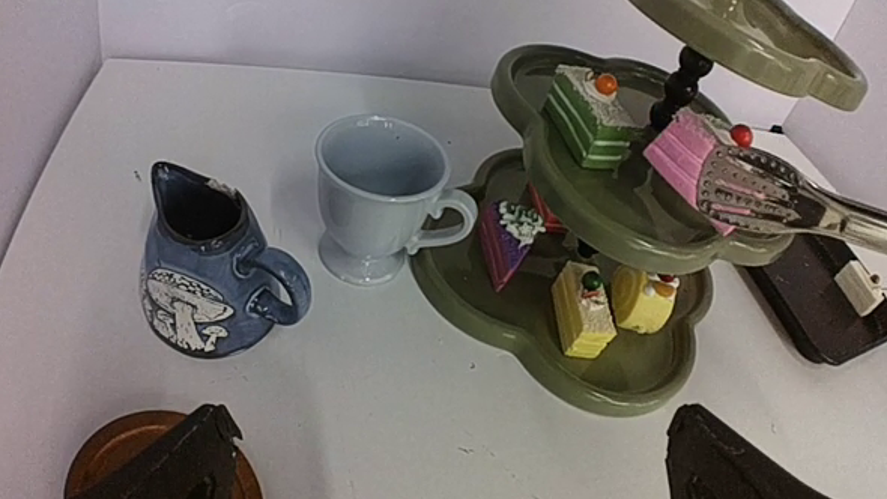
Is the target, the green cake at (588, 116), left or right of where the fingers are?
right
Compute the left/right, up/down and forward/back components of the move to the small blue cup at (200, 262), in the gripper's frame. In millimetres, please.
left: 132 mm, down: 56 mm, forward: 140 mm
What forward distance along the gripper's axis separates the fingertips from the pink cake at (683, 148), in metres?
0.180 m
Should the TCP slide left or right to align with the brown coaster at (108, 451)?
left
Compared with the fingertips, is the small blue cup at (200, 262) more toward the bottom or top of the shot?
top
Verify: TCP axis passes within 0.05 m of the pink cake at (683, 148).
no
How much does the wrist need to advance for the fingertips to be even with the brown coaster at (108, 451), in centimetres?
5.9 cm
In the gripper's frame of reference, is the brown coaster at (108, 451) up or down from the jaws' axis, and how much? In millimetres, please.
down: 130 mm
